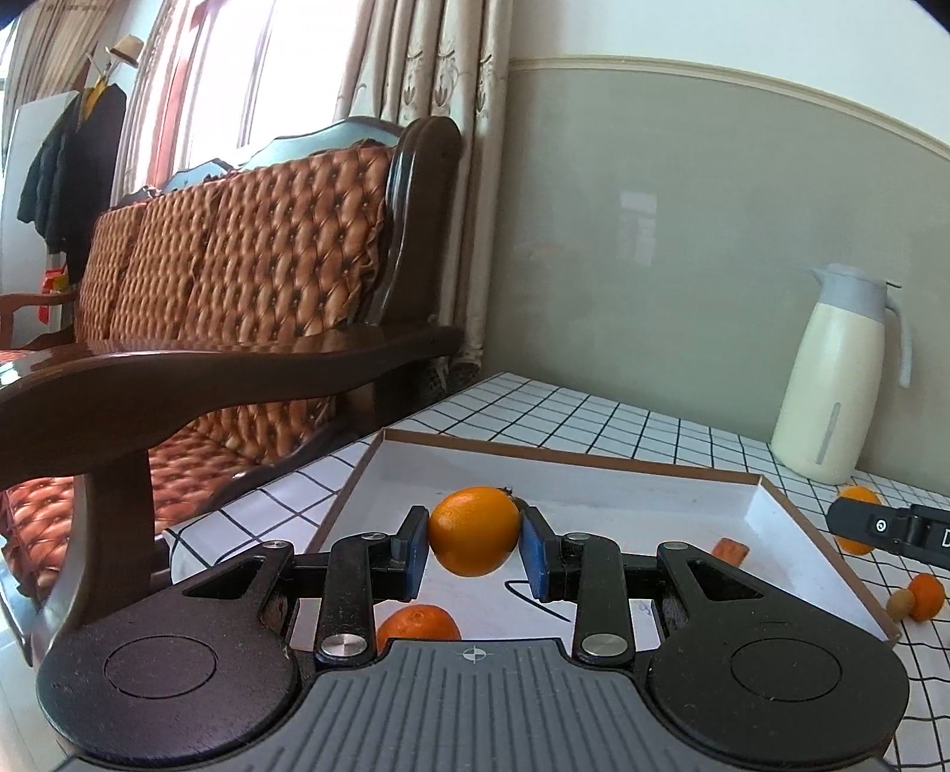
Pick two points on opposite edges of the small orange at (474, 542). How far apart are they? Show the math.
True size ≈ 2.8 cm
Endpoints: (474, 487), (474, 576)
Apparent size = 576 - 487 = 89 px
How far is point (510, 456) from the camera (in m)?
0.34
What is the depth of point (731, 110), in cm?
47.7
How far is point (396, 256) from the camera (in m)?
0.59
